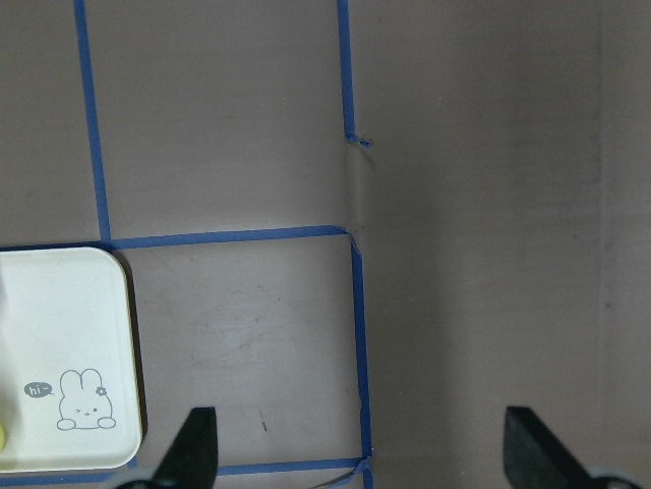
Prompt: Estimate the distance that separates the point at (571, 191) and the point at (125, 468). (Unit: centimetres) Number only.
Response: 52

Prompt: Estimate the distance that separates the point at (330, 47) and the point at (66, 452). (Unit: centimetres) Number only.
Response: 48

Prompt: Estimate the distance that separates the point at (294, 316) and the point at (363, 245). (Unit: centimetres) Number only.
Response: 10

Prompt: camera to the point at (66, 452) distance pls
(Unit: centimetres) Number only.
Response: 48

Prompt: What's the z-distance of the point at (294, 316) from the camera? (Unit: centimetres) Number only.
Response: 46

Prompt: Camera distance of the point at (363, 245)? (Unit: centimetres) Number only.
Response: 46

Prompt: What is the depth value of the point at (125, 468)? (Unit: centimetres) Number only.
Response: 48

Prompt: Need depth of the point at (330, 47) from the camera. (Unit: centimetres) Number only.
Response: 43

